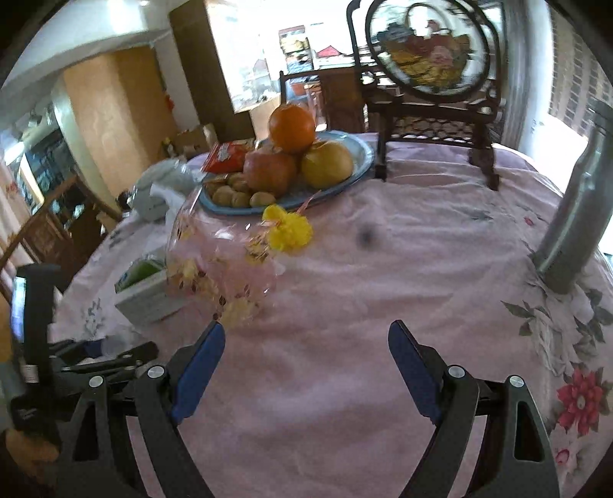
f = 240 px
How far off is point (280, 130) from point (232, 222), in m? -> about 0.146 m
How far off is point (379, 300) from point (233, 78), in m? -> about 2.431 m
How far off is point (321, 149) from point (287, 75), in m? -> about 0.885 m
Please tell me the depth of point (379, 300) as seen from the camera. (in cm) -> about 19.6 cm
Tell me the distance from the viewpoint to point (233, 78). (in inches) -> about 65.7 in
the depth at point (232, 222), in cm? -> about 32.0 cm
